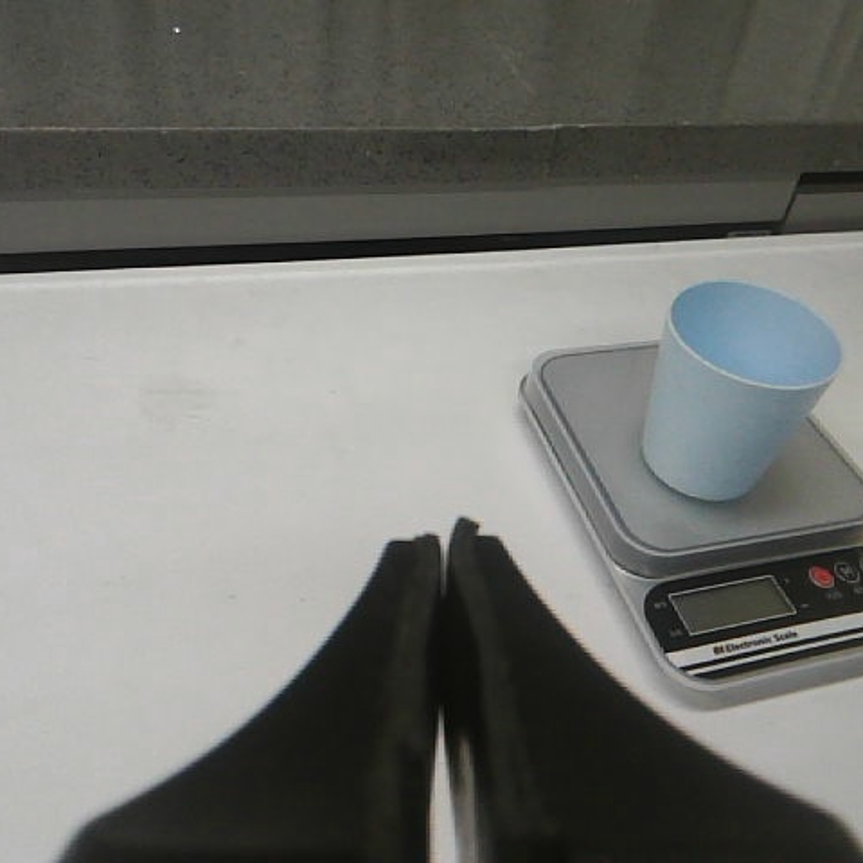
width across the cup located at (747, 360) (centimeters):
6.5
